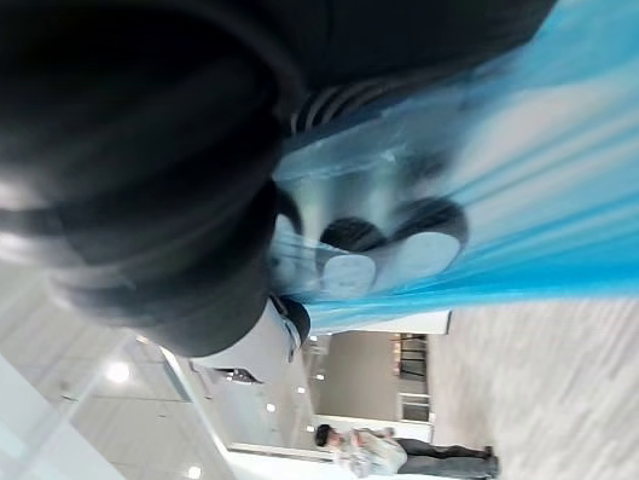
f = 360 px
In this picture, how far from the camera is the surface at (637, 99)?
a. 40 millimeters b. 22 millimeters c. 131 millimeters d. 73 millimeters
d. 73 millimeters
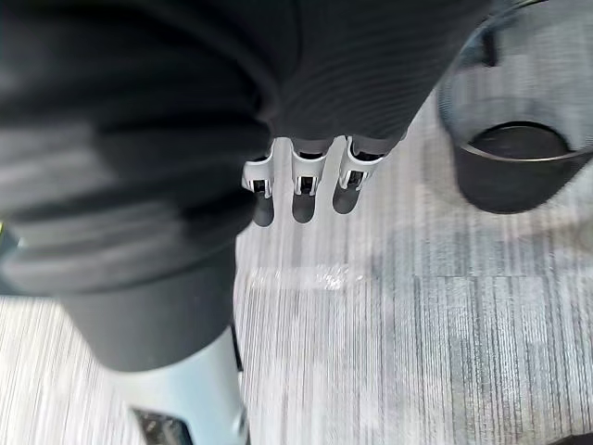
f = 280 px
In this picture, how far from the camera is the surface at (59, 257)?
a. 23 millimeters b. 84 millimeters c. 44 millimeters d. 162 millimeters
c. 44 millimeters
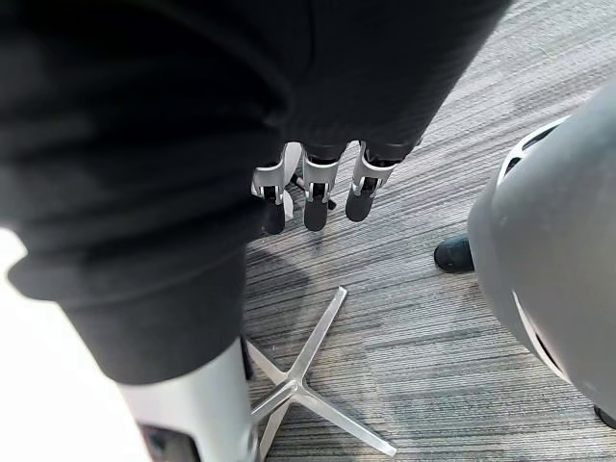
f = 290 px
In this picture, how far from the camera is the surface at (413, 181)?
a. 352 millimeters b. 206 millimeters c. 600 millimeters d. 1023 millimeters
c. 600 millimeters
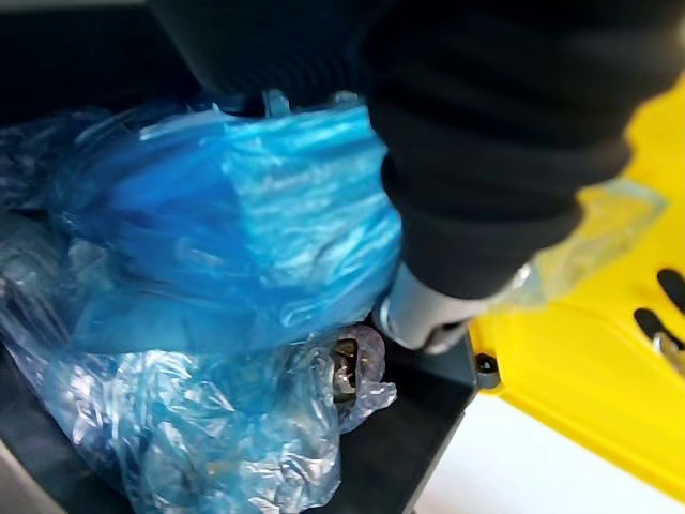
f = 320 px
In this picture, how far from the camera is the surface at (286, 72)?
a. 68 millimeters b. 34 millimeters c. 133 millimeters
a. 68 millimeters
